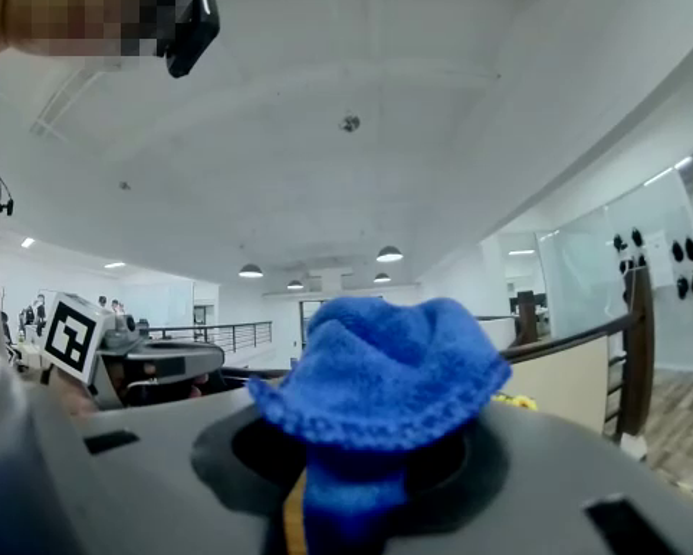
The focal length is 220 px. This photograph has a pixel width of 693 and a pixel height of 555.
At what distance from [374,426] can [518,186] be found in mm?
2709

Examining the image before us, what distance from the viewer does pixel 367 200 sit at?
4082mm

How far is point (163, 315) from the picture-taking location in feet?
15.704

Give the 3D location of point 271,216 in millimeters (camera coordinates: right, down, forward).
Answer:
(-1546, -1236, 4210)

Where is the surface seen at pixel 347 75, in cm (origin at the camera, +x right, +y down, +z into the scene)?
(-1.0, -214.9, 178.8)

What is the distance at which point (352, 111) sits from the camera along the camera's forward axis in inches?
88.52

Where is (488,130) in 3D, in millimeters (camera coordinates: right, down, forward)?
(1728, -1794, 2029)

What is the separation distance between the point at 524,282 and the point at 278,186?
15.574ft

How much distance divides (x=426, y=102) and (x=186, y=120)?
299.0 centimetres

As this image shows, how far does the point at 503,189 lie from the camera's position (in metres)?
2.062

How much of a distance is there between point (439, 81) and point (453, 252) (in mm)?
2885

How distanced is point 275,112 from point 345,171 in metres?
1.456

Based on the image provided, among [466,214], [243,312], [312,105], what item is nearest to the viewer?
[312,105]

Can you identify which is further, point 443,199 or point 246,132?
point 443,199

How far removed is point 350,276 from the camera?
7026 millimetres

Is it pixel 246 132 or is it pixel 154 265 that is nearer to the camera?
pixel 246 132

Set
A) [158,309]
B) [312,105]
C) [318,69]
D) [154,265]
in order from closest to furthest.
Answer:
[318,69], [312,105], [154,265], [158,309]

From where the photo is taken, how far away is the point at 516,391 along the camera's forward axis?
67.0 centimetres

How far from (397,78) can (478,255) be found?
2929 millimetres

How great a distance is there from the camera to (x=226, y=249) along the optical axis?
4.953 metres

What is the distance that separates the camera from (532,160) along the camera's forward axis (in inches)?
59.36

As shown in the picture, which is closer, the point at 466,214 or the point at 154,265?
the point at 466,214

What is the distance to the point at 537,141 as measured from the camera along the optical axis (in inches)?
54.30
